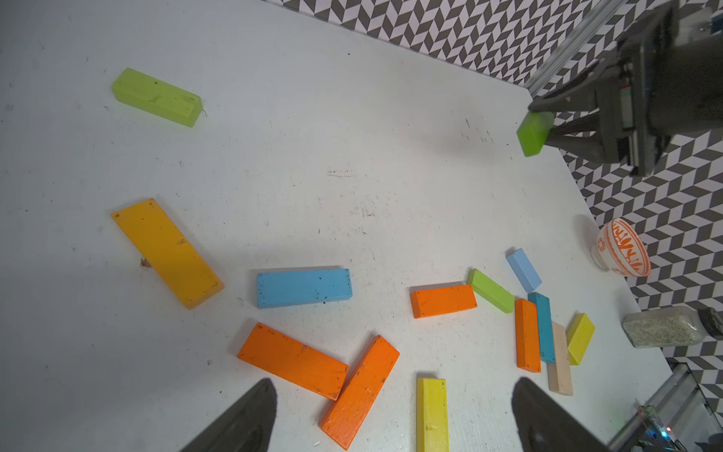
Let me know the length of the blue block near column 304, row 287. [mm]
It's 88 millimetres long.
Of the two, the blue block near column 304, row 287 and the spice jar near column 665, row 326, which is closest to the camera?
The nearer one is the blue block.
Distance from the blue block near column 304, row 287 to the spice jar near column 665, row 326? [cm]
They're about 57.8 centimetres apart.
